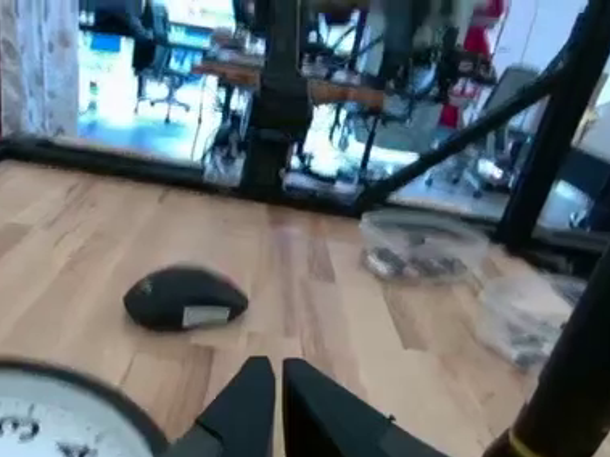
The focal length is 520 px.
Suppose the robot is aiming for the computer mouse but is positioned above the clock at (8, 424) by mistake. To fix this, should it move right or left?
(A) left (B) right
(B)

Moving from the computer mouse to the clock, does the horizontal pixel coordinate increase?
(A) yes (B) no
(B)

First claim: the clock is nearer the camera than the computer mouse. Second claim: the computer mouse is nearer the camera than the clock. Which is false, the first claim or the second claim?
(A) the second claim (B) the first claim
(A)

Dragging both straight at the camera, does the clock reach it before the computer mouse?
(A) no (B) yes
(B)

